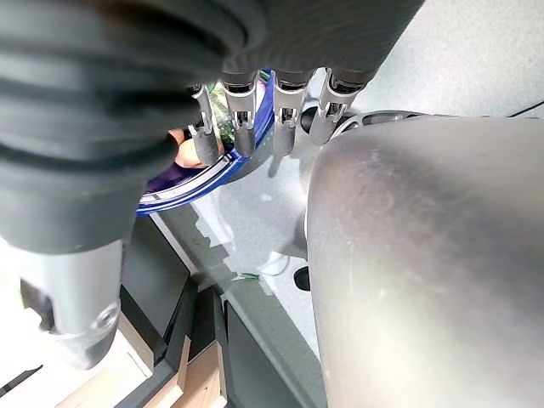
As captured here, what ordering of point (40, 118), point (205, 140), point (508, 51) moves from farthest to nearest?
point (508, 51), point (205, 140), point (40, 118)

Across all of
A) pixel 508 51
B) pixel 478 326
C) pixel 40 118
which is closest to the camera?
pixel 40 118

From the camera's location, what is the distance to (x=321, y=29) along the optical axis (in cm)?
7.0

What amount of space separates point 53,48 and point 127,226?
3.7 cm

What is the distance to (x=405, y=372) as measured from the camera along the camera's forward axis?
81mm

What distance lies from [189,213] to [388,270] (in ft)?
2.306

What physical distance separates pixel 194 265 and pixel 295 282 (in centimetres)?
29.8

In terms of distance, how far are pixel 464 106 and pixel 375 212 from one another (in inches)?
28.77

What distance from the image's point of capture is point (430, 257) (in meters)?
0.085

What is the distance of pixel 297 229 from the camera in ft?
2.434

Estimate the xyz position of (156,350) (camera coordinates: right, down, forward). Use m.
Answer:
(-0.142, 0.187, 0.376)

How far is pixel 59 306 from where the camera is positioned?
6.1 centimetres

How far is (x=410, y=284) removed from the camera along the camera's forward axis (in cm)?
8.6

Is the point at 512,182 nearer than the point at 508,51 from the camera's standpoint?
Yes

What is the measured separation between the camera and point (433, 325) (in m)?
0.077

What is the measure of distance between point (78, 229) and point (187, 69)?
1.54 inches

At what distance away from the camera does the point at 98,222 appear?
0.056 m

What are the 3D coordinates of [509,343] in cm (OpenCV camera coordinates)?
(5.9, 3.0, 6.3)

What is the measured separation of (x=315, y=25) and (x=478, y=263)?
3.03 inches

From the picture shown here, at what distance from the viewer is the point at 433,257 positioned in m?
0.084

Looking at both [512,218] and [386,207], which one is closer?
[512,218]

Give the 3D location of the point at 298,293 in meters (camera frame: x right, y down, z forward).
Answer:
(0.117, 0.227, 0.789)

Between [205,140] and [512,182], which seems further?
[205,140]
